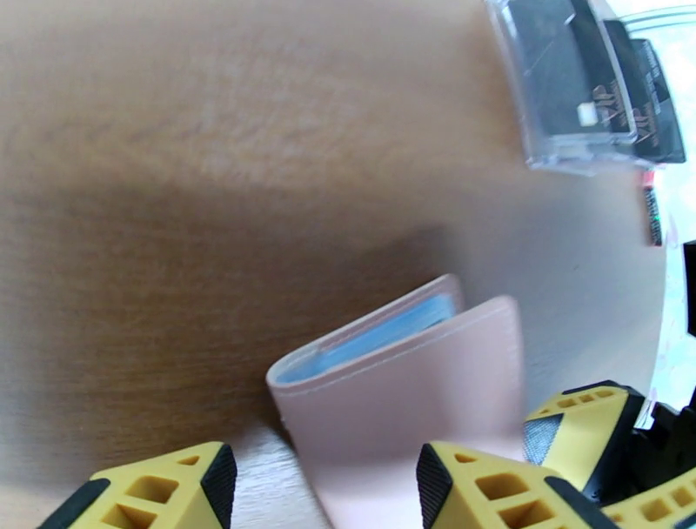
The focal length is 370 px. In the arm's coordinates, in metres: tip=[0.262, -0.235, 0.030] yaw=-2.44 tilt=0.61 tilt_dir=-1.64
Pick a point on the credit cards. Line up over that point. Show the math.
Credit cards: pixel (565, 83)
Spot straight below the gripper: (324, 436)
Gap right in the image ~ 0.127 m
Gap up in the image ~ 0.144 m
Image right, in the arm's axes = (cos(yaw), sin(yaw)) = (cos(-2.44), sin(-2.44)) = (-0.764, -0.645)
Image up, in the arm's axes = (-sin(yaw), cos(yaw)) = (0.645, -0.764)
Move = gap right * image right + gap up * image up = 0.127 * (-0.764, -0.645) + 0.144 * (0.645, -0.764) = (-0.004, -0.192) m
Goal = tip + move = (0.262, -0.235) + (-0.004, -0.192) = (0.258, -0.427) m
Length of the move = sqrt((-0.004)**2 + (-0.192)**2) = 0.192 m
Lined up before the move (within 0.02 m)? 0.192 >= 0.02, so no
